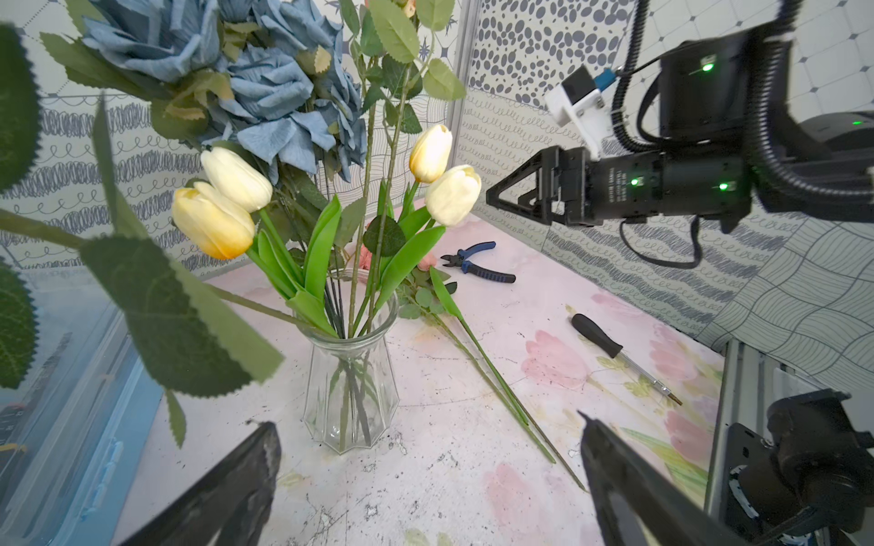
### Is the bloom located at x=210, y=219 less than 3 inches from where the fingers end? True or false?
False

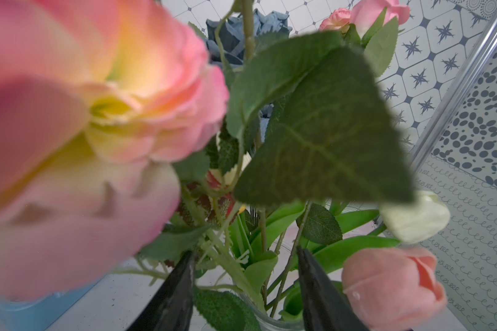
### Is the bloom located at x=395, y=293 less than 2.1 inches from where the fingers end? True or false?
False

